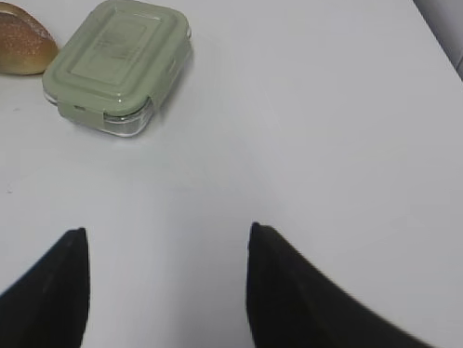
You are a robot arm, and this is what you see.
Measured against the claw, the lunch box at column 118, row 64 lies left.
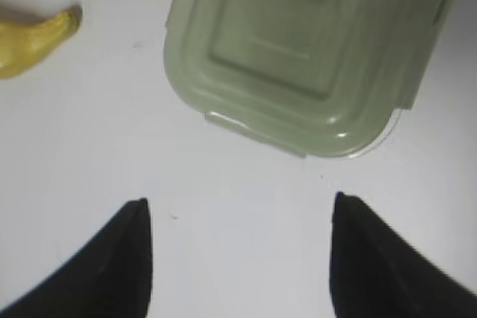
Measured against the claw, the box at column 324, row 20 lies right.
